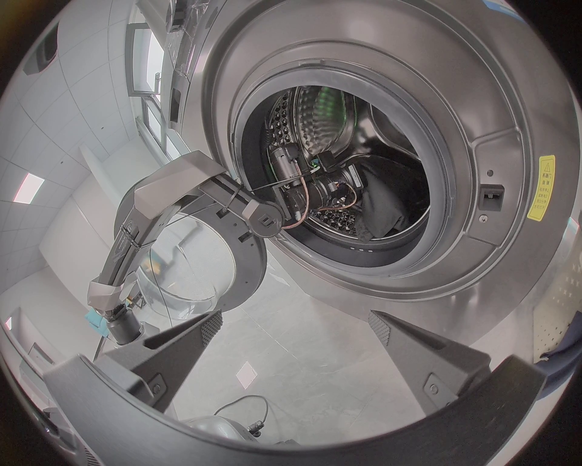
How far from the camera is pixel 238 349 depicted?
59.3 cm

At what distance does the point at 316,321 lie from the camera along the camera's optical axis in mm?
544

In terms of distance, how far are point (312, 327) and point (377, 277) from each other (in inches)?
16.14

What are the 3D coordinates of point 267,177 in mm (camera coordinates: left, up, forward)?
(50, 119, 324)

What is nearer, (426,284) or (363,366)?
(426,284)

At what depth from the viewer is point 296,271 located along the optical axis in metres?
0.482

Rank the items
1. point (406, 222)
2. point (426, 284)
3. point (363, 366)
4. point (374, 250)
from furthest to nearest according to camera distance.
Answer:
point (363, 366) > point (374, 250) > point (406, 222) > point (426, 284)

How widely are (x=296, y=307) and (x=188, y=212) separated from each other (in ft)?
1.811

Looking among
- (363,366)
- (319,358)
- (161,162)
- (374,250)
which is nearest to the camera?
(374,250)

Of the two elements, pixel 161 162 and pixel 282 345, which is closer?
pixel 282 345

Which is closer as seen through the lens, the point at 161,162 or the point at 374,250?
the point at 374,250

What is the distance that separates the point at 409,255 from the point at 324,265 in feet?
0.632

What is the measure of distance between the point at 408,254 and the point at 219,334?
0.930 metres

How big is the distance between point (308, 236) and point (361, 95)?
0.964 ft

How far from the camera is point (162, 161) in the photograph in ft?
8.462

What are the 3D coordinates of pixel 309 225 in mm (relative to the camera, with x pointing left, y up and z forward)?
(-43, 17, 372)

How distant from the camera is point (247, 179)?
0.276 metres

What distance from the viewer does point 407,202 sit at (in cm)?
24.6

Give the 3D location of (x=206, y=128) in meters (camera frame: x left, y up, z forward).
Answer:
(0.150, 0.184, 0.226)

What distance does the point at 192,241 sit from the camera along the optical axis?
326mm

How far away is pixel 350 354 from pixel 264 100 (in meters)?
0.619

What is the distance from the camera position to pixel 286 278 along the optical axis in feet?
2.662

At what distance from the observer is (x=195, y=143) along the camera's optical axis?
0.284 m
